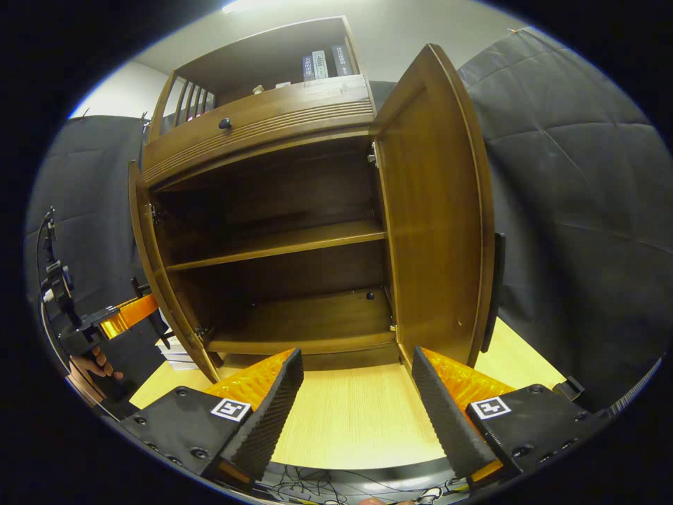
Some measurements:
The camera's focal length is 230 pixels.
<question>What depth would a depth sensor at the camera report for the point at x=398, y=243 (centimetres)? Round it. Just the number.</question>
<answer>34</answer>
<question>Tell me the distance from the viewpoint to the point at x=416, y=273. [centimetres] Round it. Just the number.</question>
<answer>27</answer>
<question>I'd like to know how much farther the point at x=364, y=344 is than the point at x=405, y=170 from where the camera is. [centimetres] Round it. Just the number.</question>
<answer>24</answer>
